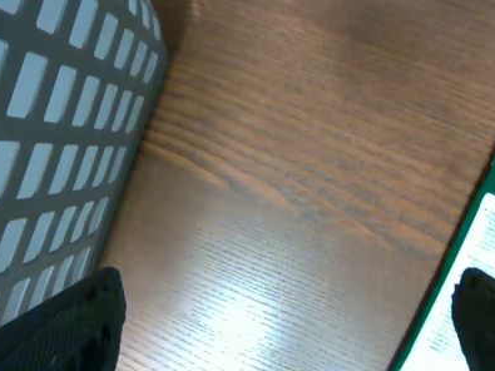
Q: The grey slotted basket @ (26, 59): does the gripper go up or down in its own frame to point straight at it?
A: up
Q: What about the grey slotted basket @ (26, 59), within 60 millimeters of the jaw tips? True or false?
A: false
